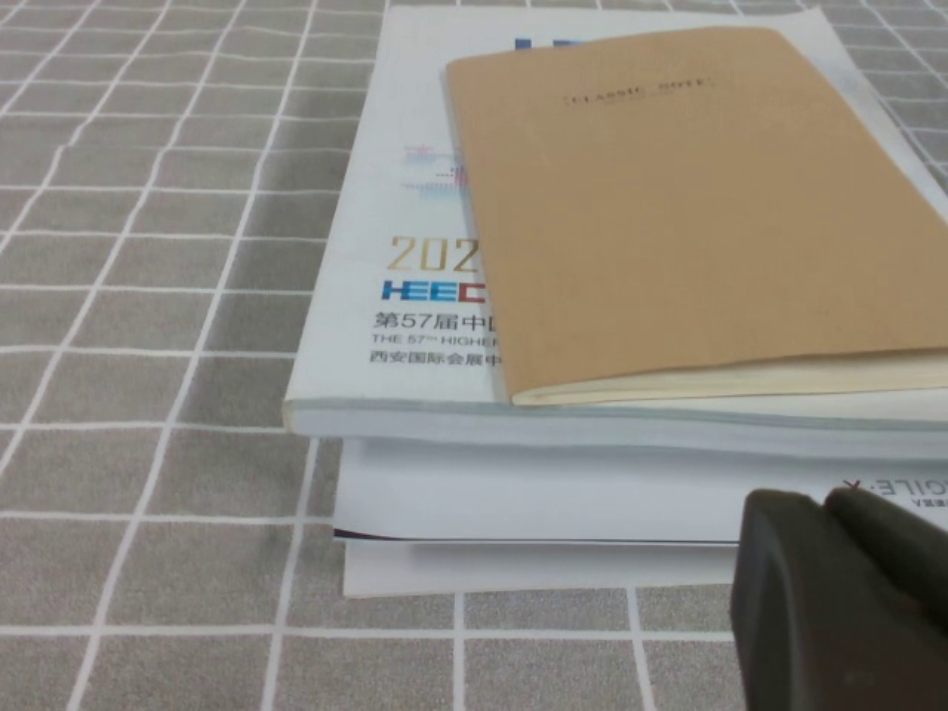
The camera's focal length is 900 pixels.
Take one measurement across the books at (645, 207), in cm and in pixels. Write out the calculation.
True size ~ 15.5 cm
Opposite edges: (476, 224), (911, 182)
Apparent size = sqrt((911 - 476)**2 + (224 - 182)**2) = 437 px
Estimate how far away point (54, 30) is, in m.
0.557
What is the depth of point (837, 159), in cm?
33.0
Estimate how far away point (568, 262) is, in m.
0.284
